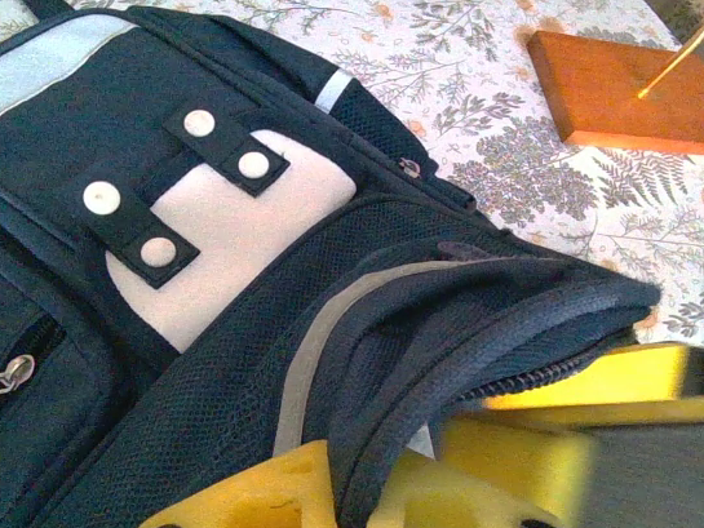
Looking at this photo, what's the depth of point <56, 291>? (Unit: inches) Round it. 8 in
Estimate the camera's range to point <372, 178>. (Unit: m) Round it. 0.24 m
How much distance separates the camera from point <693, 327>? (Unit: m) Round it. 0.40 m
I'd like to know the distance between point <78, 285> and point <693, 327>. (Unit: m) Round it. 0.44 m
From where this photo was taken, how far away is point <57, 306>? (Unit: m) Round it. 0.21 m
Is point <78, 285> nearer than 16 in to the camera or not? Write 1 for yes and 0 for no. 1
